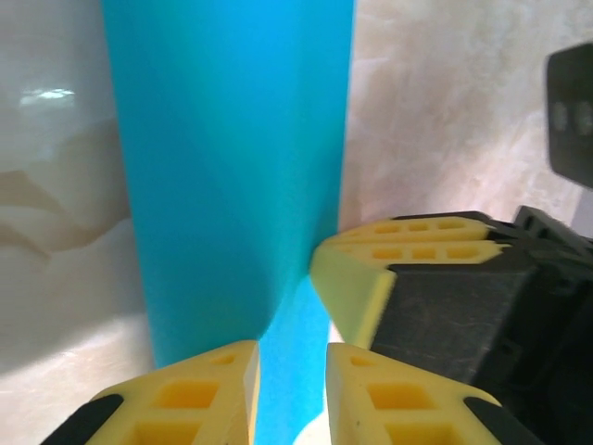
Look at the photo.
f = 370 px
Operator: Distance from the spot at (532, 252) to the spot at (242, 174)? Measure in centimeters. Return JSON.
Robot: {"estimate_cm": 8.3}
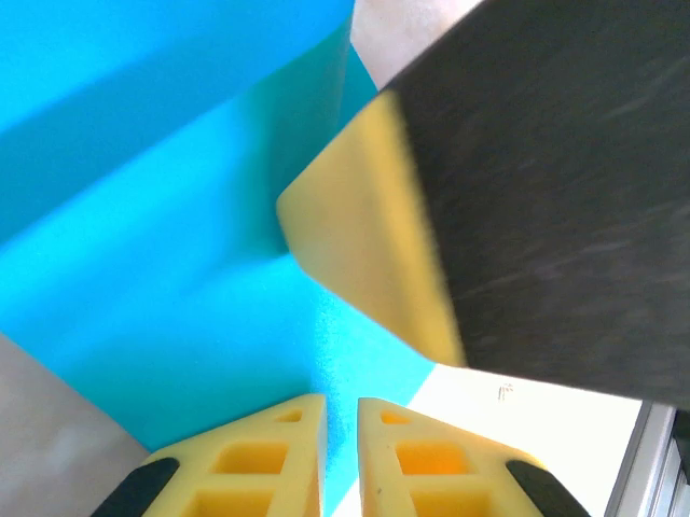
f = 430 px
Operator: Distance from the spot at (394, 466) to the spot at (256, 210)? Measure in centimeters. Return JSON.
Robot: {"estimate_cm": 5.5}
